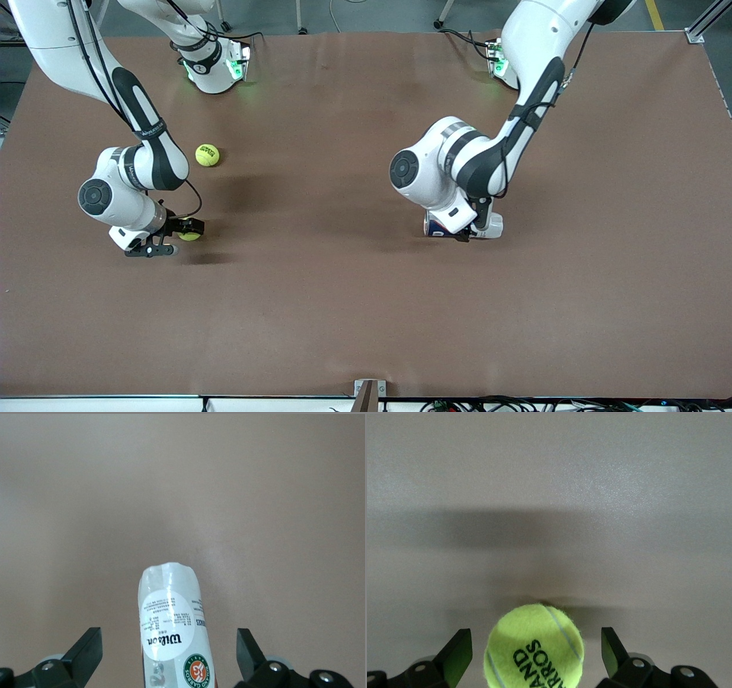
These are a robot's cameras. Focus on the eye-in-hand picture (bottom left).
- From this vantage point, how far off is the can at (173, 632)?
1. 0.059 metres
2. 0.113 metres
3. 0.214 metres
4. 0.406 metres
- 3. 0.214 metres
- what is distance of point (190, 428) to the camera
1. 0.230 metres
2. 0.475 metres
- 2. 0.475 metres
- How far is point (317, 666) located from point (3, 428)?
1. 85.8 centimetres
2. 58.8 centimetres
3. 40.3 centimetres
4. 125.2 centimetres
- 1. 85.8 centimetres
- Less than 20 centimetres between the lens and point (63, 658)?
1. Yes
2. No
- 1. Yes
